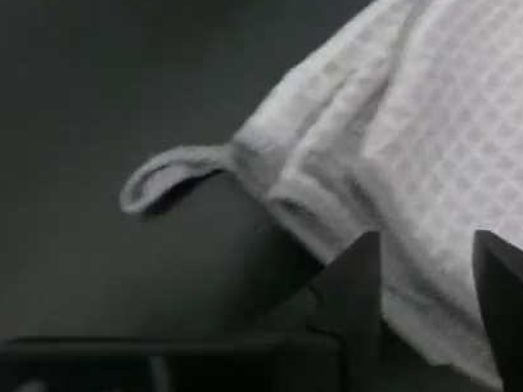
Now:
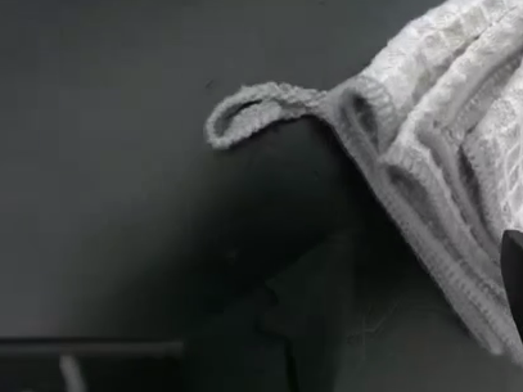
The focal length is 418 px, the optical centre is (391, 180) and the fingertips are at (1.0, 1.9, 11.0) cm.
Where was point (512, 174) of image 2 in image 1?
[406, 186]
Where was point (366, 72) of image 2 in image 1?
[249, 120]
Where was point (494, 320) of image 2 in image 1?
[420, 331]
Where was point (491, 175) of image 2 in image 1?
[381, 191]
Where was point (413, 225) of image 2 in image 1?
[318, 248]
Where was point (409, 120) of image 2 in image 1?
[293, 155]
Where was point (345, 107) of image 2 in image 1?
[238, 155]
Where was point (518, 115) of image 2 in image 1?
[393, 130]
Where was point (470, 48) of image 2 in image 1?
[350, 80]
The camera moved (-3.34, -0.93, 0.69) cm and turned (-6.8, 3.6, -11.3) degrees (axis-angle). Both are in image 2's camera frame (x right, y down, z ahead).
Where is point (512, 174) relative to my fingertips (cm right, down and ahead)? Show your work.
Match in image 1: (406, 186)
Lens distortion: small
Without the rotation = (406, 186) rotated by (6.8, -3.6, 11.3) degrees = (383, 137)
Parallax in x = 383 - 512 = -129 px
Pixels from centre = 383 - 391 = -8 px
Depth = (focal length * move right - pixels from centre * move ahead) / parallax = (418 * (-3.34) - (-8) * 0.69) / (-129) = (-1396.12 - (-5.52)) / (-129) = -1390.6 / (-129) = 10.8 cm
Right of the camera = (x - centre x) * depth / focal length = (512 - 391) * 10.8 / 418 = 3.1 cm
Down from the camera = (y - centre y) * depth / focal length = (174 - 180) * 10.8 / 418 = -0.2 cm
Offset = (right, down, depth) - fingertips = (3.1, -0.2, 10.8) - (1.0, 1.9, 11.0) = (2.1, -2.1, -0.2) cm
Between the fingers? no
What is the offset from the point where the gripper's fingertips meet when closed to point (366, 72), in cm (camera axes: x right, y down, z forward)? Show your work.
Match in image 1: (249, 120)
Lens distortion: small
Without the rotation = (249, 120) rotated by (6.8, -3.6, 11.3) degrees = (235, 35)
Parallax in x = 235 - 366 = -131 px
Pixels from centre = 235 - 391 = -156 px
Depth = (focal length * move right - pixels from centre * move ahead) / parallax = (418 * (-3.34) - (-156) * 0.69) / (-131) = (-1396.12 - (-107.64)) / (-131) = -1288.48 / (-131) = 9.8 cm
Right of the camera = (x - centre x) * depth / focal length = (366 - 391) * 9.8 / 418 = -0.6 cm
Down from the camera = (y - centre y) * depth / focal length = (72 - 180) * 9.8 / 418 = -2.5 cm
Offset = (right, down, depth) - fingertips = (-0.6, -2.5, 9.8) - (1.0, 1.9, 11.0) = (-1.6, -4.4, -1.2) cm
Between the fingers? no
